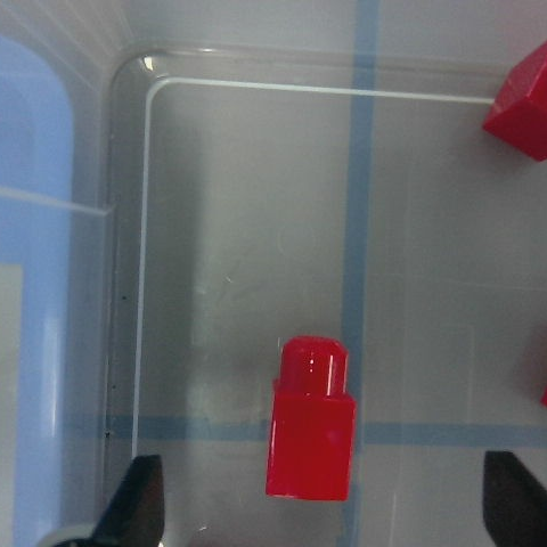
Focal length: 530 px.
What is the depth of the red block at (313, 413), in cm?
20.0
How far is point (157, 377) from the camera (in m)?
0.227
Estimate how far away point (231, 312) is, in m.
0.228
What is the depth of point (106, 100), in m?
0.222
